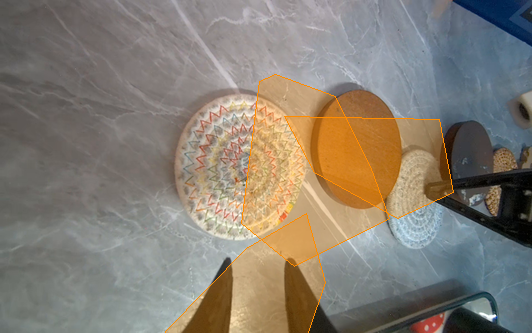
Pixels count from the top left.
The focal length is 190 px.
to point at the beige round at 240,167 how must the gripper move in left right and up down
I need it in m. left by 0.013 and up by 0.021
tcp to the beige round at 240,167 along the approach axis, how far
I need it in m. 0.066
